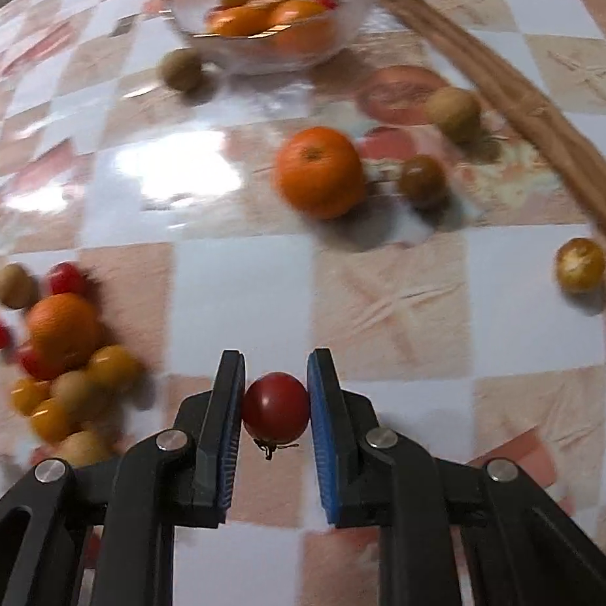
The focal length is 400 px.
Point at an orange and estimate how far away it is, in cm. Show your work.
Pixel: (317, 177)
Opposite edges: (292, 136), (347, 211)
Apparent span = sqrt((347 - 292)^2 + (211 - 136)^2) = 93 px
True span ≈ 3.7 cm
Distance from the camera = focal length * true span / apparent span = 400 * 3.7 / 93 = 15.9 cm
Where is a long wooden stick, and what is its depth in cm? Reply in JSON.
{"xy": [480, 68], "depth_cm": 16.8}
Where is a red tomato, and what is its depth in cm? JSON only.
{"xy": [277, 399], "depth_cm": 10.1}
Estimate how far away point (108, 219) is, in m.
0.21
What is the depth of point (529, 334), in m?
0.14
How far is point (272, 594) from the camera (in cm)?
13.1
